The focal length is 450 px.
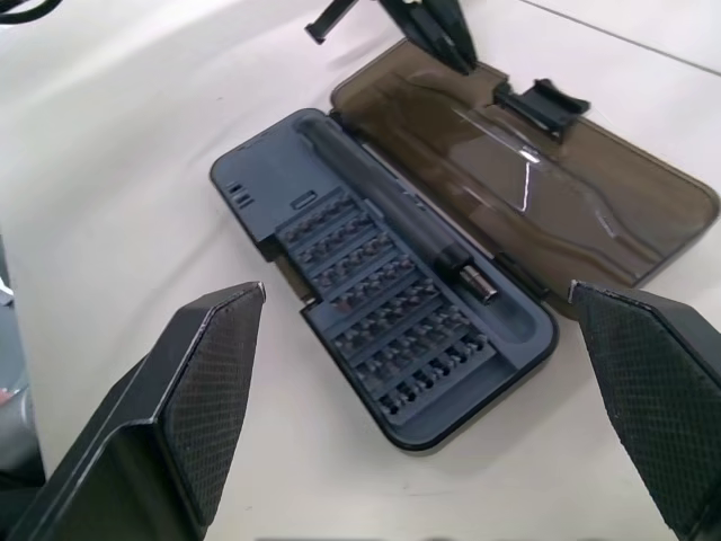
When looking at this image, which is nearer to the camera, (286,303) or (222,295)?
(222,295)

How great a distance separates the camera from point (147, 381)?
0.063m

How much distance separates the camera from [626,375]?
8.1 cm

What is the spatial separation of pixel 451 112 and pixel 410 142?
0.030 metres

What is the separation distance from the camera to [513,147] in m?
0.225

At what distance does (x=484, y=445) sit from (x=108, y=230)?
0.786ft

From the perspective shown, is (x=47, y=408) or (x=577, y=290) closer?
(x=577, y=290)

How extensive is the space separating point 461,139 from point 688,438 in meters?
0.196

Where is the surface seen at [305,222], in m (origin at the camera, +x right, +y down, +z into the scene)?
(-0.024, -0.023, 0.220)

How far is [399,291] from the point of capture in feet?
0.621

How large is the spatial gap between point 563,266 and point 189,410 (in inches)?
6.46

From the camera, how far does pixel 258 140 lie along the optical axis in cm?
26.7

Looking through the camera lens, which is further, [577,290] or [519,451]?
[519,451]

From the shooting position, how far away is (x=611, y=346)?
0.284 feet

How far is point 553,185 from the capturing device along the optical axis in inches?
8.12

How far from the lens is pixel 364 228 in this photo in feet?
0.695

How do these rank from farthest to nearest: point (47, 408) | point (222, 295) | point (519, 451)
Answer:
point (47, 408), point (519, 451), point (222, 295)

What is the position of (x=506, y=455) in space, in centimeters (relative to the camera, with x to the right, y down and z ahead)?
(5.2, 6.3, 15.1)

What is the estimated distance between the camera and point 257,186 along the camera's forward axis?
244 mm

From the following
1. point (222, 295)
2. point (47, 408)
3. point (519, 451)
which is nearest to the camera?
point (222, 295)

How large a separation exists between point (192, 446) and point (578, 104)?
233 mm

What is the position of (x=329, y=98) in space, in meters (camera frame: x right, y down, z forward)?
(-0.017, -0.113, 0.291)

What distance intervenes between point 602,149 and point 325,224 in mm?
138
